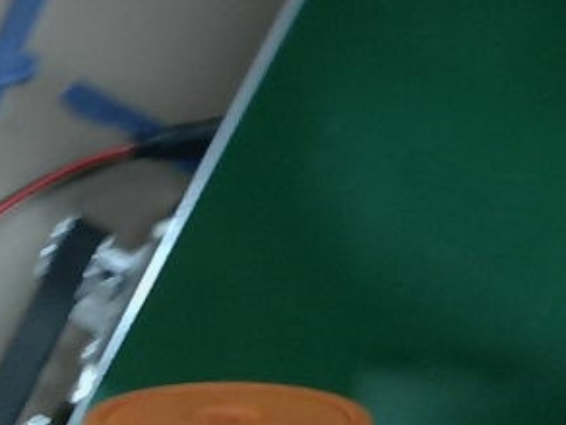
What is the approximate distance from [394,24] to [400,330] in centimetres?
6.4

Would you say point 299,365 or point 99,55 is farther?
point 99,55

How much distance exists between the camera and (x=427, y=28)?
19.0cm

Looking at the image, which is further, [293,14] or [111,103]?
[111,103]

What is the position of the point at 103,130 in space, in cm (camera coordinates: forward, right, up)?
(26.4, -5.3, 2.4)

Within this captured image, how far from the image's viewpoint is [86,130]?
26.3 cm

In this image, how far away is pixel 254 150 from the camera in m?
0.192

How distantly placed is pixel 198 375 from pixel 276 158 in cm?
5.1

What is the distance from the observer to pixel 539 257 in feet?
0.649

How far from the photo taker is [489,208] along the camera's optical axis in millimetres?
196

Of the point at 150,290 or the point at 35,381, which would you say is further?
the point at 35,381

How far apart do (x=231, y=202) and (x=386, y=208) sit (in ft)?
0.107

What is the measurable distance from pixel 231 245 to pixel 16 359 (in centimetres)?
9.6

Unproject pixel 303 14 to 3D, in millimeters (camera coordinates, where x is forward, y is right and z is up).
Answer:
(188, 4, 40)

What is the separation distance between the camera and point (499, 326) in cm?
19.9

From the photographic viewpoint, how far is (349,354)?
7.82 inches

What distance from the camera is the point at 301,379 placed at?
0.199 meters

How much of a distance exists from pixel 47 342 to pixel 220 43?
0.327ft

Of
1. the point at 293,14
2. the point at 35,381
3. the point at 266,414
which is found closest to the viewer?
the point at 266,414

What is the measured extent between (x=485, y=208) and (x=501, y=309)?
2.2 centimetres

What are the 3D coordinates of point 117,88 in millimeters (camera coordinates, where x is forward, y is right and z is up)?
(262, -48, 36)

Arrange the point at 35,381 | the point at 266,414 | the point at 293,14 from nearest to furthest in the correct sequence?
1. the point at 266,414
2. the point at 293,14
3. the point at 35,381

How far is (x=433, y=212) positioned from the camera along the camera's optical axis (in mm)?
195
